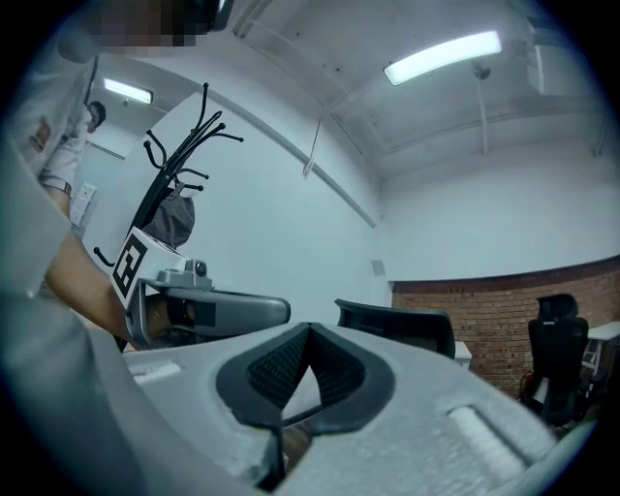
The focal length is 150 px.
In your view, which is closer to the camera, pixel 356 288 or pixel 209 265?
pixel 209 265

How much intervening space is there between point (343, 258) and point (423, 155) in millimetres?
2200

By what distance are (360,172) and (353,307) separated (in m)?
2.095

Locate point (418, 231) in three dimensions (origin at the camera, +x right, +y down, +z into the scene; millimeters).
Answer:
(1493, -241, 1793)

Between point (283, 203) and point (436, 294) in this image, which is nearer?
point (283, 203)

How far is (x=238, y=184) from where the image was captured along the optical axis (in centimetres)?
84.4

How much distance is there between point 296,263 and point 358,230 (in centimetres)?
103.3

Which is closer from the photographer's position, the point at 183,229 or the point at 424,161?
the point at 183,229

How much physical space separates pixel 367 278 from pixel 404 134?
91.55 inches

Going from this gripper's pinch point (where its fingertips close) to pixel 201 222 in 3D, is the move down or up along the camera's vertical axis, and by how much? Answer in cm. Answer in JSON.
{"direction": "up", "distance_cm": 19.4}

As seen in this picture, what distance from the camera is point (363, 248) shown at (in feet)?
5.947

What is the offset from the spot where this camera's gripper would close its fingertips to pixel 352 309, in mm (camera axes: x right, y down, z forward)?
(120, 119, 278)

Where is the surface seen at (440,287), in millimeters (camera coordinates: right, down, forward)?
(1617, 492, 1465)

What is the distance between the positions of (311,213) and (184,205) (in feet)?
3.132

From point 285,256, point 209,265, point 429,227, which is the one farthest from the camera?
point 429,227

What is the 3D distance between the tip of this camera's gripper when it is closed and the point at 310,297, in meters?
1.092

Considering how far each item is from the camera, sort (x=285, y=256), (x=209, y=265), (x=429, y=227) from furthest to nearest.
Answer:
(x=429, y=227) → (x=285, y=256) → (x=209, y=265)

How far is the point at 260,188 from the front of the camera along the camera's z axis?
943 mm

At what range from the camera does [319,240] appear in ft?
4.180

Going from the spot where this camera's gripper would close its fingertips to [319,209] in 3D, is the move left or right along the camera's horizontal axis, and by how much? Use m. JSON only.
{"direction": "right", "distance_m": 0.075}

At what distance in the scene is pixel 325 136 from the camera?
149.6 centimetres

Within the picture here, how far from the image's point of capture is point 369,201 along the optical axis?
1995 mm

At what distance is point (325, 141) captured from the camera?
147.9 cm

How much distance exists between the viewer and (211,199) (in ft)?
2.388

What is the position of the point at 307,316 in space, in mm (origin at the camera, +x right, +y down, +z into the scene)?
(-33, 541, 1101)

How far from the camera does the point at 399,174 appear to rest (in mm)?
2258

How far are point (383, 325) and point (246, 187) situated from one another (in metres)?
1.017
